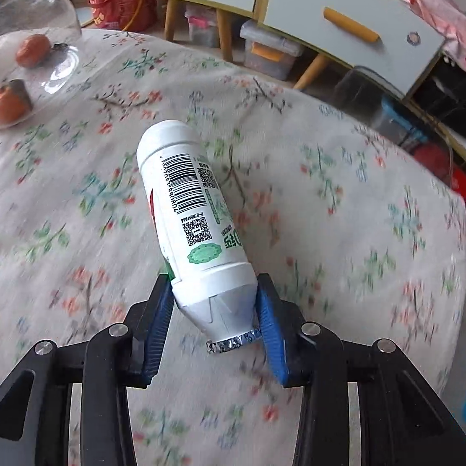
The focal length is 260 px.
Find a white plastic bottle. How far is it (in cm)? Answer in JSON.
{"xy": [214, 285], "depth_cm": 9.6}
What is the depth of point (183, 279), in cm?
10.0
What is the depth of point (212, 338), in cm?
10.4
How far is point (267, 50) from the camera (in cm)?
57.2
